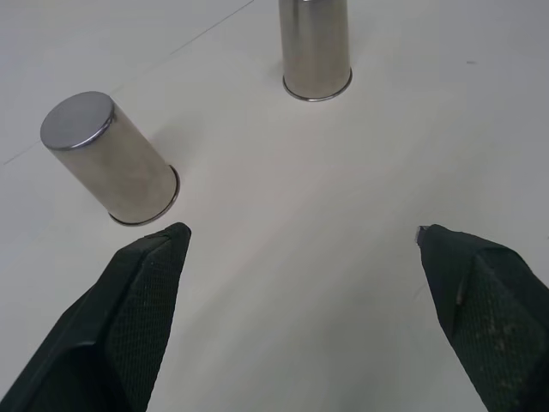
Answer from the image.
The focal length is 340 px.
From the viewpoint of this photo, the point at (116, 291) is 2.5 inches away.
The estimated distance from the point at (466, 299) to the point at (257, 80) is 10.7 inches.
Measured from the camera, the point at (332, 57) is 10.0 inches away.
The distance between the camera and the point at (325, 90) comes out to 10.8 inches.
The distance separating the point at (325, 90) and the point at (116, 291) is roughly 9.8 inches.
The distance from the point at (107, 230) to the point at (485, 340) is 9.9 inches.
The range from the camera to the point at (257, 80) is 11.9 inches.
